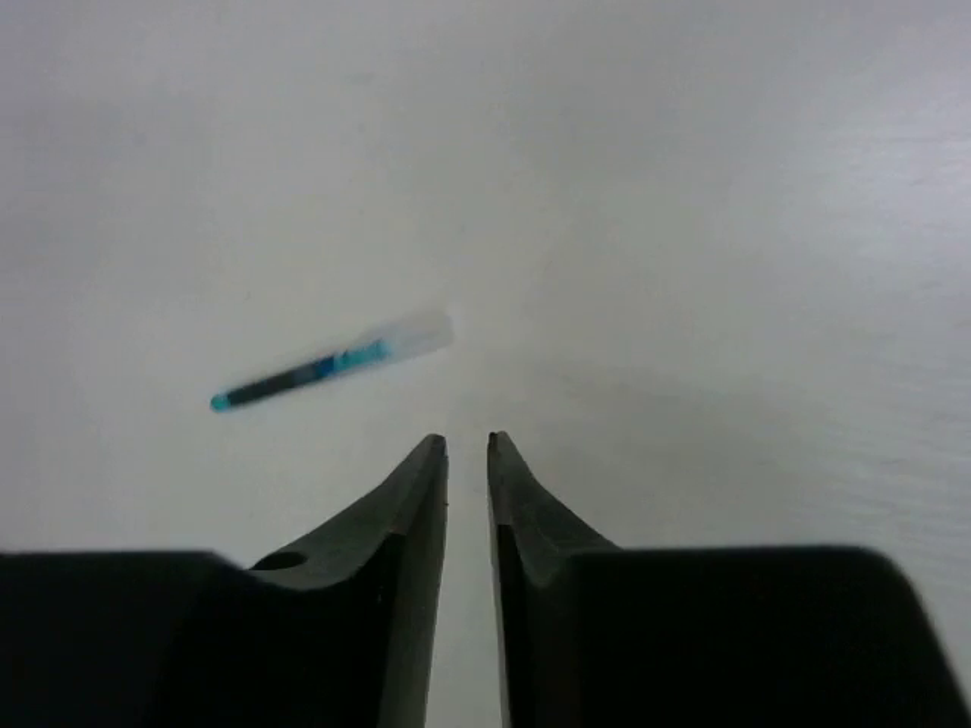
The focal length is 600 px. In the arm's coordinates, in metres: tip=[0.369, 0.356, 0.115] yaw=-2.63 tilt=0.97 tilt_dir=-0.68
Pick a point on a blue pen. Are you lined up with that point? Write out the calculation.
Blue pen: pixel (427, 332)
Going straight down, the gripper lands at: (578, 420)
Gap right in the image ≈ -0.063 m
Gap up in the image ≈ 0.035 m
Image right, in the arm's axes = (cos(yaw), sin(yaw)) = (cos(-2.63), sin(-2.63)) = (-0.872, -0.490)
Image up, in the arm's axes = (-sin(yaw), cos(yaw)) = (0.490, -0.872)
Move = gap right * image right + gap up * image up = -0.063 * (-0.872, -0.490) + 0.035 * (0.490, -0.872) = (0.072, 0.000) m
Target = tip + move = (0.369, 0.356) + (0.072, 0.000) = (0.441, 0.356) m
Length of the move = sqrt(0.072^2 + 0.000^2) = 0.072 m
Lined up (within 0.02 m)? 0.072 >= 0.02, so no
